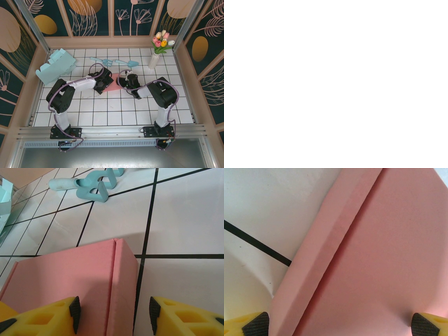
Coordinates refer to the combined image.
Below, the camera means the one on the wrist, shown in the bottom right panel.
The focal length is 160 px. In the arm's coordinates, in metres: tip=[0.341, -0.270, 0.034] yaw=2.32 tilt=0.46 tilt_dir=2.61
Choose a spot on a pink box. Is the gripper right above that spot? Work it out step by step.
Pink box: at (383, 266)
Going straight down, the gripper lands at: (340, 319)
Gap right in the image ≈ 0.018 m
Gap up in the image ≈ 0.035 m
Image right, in the arm's axes = (cos(yaw), sin(yaw)) = (cos(2.32), sin(2.32)) = (-0.681, 0.732)
Image up, in the arm's axes = (-sin(yaw), cos(yaw)) = (-0.732, -0.681)
Move = gap right * image right + gap up * image up = 0.018 * (-0.681, 0.732) + 0.035 * (-0.732, -0.681) = (-0.038, -0.011) m
Target = tip + move = (0.341, -0.270) + (-0.038, -0.011) = (0.303, -0.281) m
Length of the move = sqrt((-0.038)^2 + (-0.011)^2) = 0.040 m
Lined up (within 0.02 m)? 0.040 >= 0.02, so no
